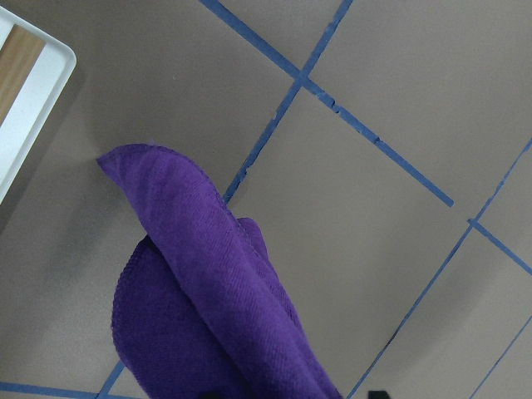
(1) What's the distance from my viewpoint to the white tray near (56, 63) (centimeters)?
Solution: 28.8 centimeters
